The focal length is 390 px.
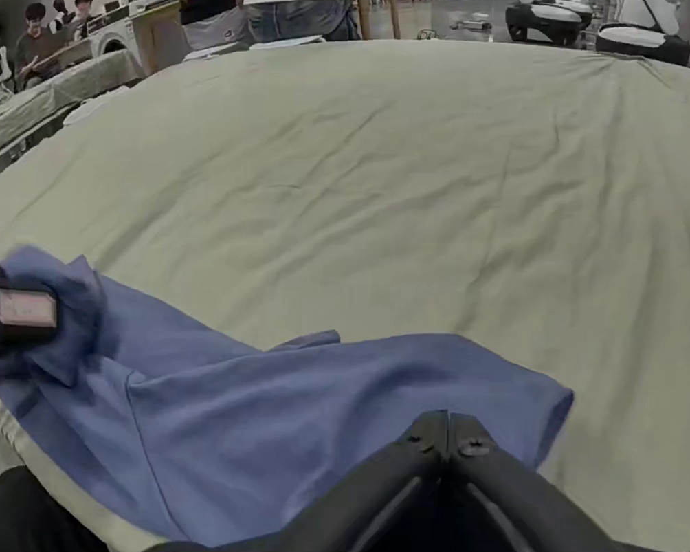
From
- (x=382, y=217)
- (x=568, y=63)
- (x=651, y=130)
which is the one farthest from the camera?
(x=568, y=63)

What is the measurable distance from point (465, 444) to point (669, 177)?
414mm

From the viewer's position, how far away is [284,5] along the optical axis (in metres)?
1.283

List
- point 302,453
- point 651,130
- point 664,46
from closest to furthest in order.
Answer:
point 302,453, point 651,130, point 664,46

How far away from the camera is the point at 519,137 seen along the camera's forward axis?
1.344 ft

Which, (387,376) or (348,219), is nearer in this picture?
(387,376)

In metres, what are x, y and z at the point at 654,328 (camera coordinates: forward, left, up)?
(0.196, -0.197, -0.040)

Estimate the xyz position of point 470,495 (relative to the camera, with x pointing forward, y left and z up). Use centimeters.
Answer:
(7.1, -2.3, -4.7)

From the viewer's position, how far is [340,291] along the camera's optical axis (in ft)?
0.920

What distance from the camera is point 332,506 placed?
70 mm

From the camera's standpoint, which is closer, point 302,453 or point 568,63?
point 302,453

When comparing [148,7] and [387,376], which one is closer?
[387,376]

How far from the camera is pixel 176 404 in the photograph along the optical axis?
0.193 metres

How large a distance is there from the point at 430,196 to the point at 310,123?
269mm

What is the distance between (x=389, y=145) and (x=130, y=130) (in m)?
0.587

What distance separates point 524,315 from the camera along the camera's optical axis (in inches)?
9.13

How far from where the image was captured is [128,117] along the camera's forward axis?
2.639ft

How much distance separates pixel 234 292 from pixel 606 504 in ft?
0.912

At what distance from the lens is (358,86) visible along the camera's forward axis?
0.637 metres

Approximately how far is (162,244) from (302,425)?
0.901 feet

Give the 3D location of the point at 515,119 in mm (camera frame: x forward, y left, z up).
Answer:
(451, -217, 208)

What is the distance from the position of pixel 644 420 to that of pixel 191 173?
52.3 centimetres

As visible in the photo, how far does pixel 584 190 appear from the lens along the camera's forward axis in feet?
1.034
